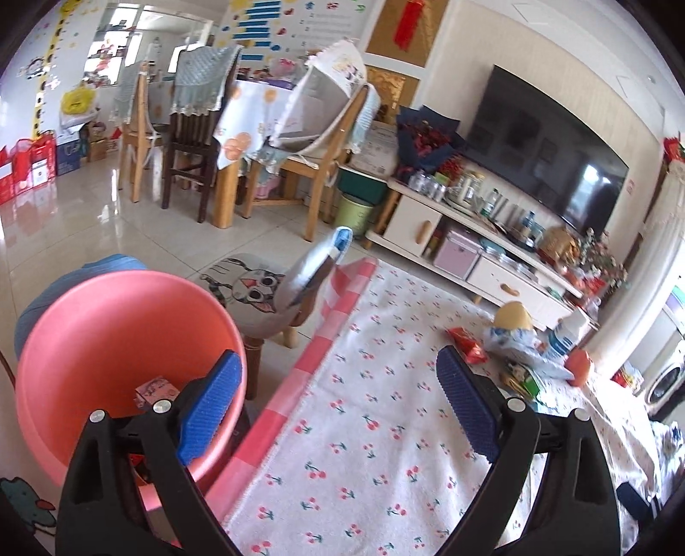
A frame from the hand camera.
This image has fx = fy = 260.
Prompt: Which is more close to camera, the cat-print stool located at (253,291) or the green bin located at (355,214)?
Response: The cat-print stool

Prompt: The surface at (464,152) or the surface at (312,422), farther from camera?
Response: The surface at (464,152)

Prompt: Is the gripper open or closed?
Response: Open

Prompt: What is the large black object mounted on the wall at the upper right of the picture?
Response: A flat-screen television

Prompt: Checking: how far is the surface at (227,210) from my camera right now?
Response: ~4.1 ft

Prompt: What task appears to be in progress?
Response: The gripper appears to be clearing assorted items from the cloth-covered table into a bucket.

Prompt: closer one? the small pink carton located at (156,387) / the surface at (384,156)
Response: The small pink carton located at (156,387)

